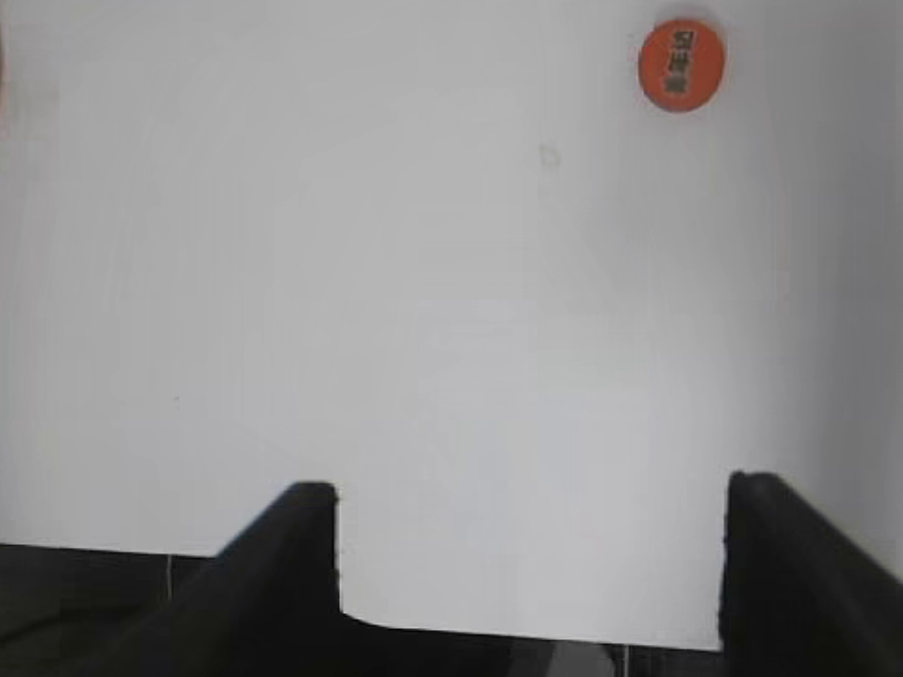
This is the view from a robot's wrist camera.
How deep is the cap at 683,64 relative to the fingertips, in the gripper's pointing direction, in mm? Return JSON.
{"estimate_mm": 225}
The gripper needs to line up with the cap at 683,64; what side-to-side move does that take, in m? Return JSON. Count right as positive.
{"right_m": 0.056}
